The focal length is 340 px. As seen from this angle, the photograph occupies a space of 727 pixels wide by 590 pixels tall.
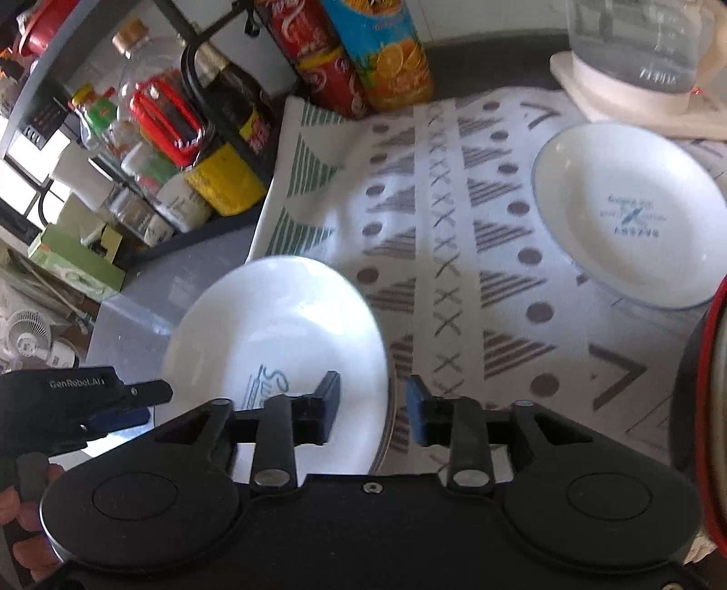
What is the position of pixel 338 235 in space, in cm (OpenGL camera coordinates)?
(-3.0, 5.6, -29.1)

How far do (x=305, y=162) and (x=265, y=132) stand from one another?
0.05 meters

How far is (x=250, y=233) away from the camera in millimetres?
348

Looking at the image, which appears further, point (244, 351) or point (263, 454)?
point (244, 351)

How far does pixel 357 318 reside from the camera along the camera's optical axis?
21.1cm

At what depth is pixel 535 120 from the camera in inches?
10.52

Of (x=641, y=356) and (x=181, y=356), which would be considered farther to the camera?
(x=181, y=356)

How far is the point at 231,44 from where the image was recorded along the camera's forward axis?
0.29 metres

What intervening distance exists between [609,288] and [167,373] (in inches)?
13.00

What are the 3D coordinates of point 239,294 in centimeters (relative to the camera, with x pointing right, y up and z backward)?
(-11.0, 0.5, -26.4)

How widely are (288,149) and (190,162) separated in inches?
3.85

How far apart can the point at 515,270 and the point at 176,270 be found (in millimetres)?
383

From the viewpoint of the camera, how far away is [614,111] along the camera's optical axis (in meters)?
0.22

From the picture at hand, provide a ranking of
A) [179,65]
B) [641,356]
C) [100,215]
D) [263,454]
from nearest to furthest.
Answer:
[263,454]
[641,356]
[179,65]
[100,215]

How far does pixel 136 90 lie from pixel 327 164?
21.6 centimetres

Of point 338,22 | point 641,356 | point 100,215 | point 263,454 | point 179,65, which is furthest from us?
point 100,215

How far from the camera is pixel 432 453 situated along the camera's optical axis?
0.19 meters

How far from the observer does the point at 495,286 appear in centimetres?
22.1

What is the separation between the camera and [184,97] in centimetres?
22.8

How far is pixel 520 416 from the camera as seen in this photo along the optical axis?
0.260ft

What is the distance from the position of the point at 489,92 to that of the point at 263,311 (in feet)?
1.05

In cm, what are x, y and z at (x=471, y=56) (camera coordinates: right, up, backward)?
(12.0, 29.7, -32.1)

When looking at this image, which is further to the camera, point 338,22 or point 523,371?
point 338,22
